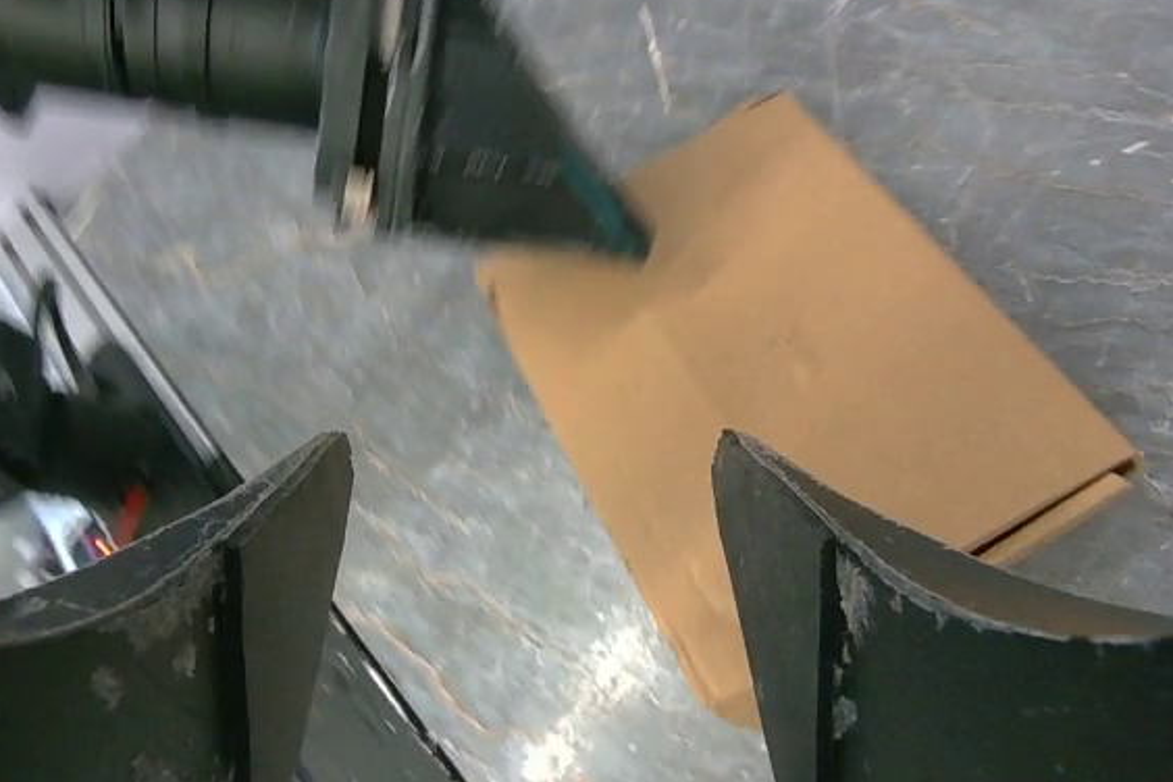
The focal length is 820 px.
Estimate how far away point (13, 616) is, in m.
0.072
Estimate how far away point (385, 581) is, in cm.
38.8
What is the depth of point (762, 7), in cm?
38.6
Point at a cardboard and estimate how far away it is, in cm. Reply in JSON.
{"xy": [791, 315], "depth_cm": 26.4}
